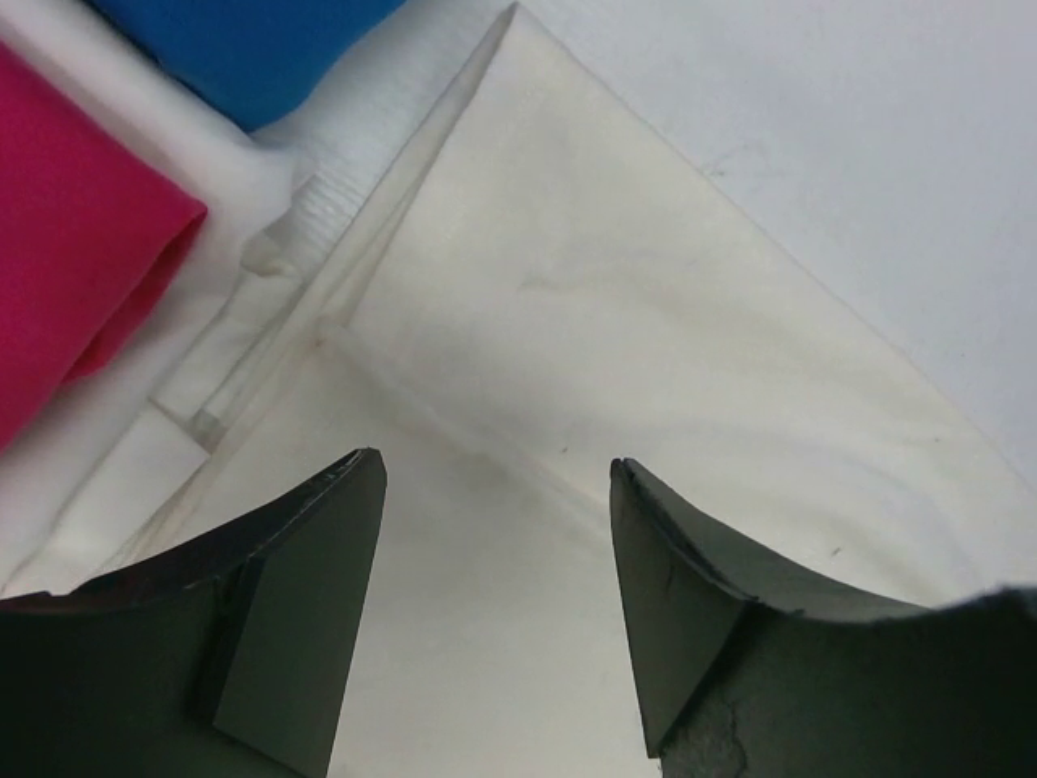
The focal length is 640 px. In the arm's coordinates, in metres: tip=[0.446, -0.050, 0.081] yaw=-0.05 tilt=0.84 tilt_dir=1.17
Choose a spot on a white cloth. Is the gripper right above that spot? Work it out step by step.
White cloth: at (545, 303)
Going straight down, the gripper lands at: (433, 427)
Offset right in the picture ~ 0.038 m
Offset up in the picture ~ 0.041 m
Picture right, in the arm's axes = (cos(yaw), sin(yaw)) = (cos(-0.05), sin(-0.05)) = (0.999, -0.050)
Picture up, in the arm's axes = (-sin(yaw), cos(yaw)) = (0.050, 0.999)
Move = offset right * picture right + offset up * picture up = 0.038 * (0.999, -0.050) + 0.041 * (0.050, 0.999) = (0.040, 0.039) m
Target = tip + move = (0.446, -0.050) + (0.040, 0.039) = (0.486, -0.011) m
Length of the move = sqrt(0.040**2 + 0.039**2) = 0.056 m
Lined up (within 0.02 m)? 0.056 >= 0.02, so no
